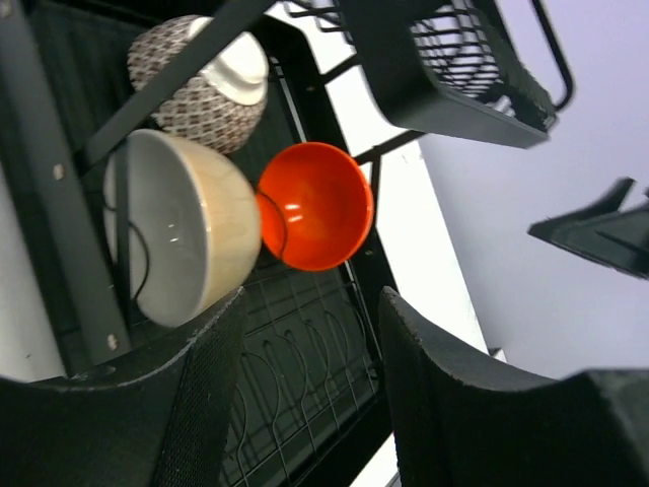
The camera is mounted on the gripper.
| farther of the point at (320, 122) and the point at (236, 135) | point at (320, 122) |
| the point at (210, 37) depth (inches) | 5.3 |
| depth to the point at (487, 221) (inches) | 34.3 |
